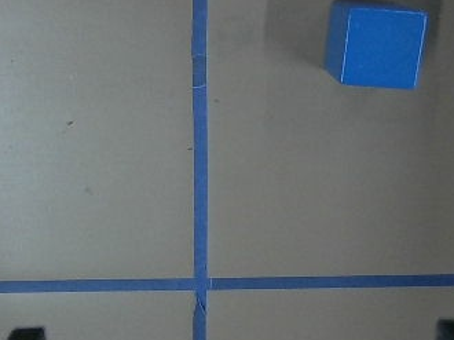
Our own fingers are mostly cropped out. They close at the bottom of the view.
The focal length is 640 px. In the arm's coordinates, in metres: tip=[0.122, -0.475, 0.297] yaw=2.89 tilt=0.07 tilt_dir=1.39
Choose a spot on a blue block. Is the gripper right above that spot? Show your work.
Blue block: at (374, 39)
Going straight down, the gripper lands at: (205, 113)
Gap right in the picture ≈ 0.105 m
Gap up in the picture ≈ 0.055 m
Picture right, in the arm's axes = (cos(yaw), sin(yaw)) = (cos(2.89), sin(2.89)) = (-0.969, 0.249)
Picture up, in the arm's axes = (-sin(yaw), cos(yaw)) = (-0.249, -0.969)
Move = gap right × picture right + gap up × picture up = 0.105 × (-0.969, 0.249) + 0.055 × (-0.249, -0.969) = (-0.115, -0.027) m
Goal = tip + move = (0.122, -0.475) + (-0.115, -0.027) = (0.007, -0.502) m
Distance to move = √((-0.115)² + (-0.027)²) = 0.118 m
Lined up (within 0.02 m)? 0.118 ≥ 0.02, so no
